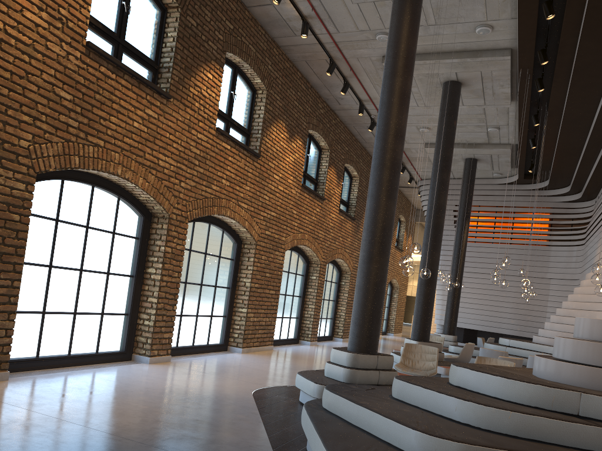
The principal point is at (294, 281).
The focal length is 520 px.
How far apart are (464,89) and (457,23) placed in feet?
10.1

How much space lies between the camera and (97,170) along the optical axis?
20.8 ft

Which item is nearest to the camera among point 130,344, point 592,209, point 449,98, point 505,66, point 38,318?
point 38,318

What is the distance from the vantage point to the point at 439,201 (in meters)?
10.4

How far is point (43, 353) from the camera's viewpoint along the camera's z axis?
6353 mm

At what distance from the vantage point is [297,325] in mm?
13762

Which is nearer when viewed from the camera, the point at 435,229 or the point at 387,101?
the point at 387,101

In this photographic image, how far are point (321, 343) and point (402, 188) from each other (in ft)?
28.7

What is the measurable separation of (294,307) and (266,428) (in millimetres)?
8545

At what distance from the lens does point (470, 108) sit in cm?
1208

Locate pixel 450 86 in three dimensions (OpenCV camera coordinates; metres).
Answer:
(3.14, -3.95, 10.47)

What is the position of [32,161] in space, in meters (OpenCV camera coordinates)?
(-2.78, -1.27, 5.49)

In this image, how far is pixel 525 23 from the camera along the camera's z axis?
26.4ft

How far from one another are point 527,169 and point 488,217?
344 centimetres

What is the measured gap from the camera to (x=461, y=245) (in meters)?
15.3

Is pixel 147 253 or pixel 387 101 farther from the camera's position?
pixel 147 253

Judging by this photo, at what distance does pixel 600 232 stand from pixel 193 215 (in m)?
10.1

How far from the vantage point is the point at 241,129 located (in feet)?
32.1

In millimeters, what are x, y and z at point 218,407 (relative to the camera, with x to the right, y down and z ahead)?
(-815, 1351, 5562)

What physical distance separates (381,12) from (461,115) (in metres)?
4.78

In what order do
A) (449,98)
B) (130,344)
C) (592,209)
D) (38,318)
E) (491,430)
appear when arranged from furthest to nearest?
(592,209), (449,98), (130,344), (38,318), (491,430)

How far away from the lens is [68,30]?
18.7ft

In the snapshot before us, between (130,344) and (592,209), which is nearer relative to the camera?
(130,344)
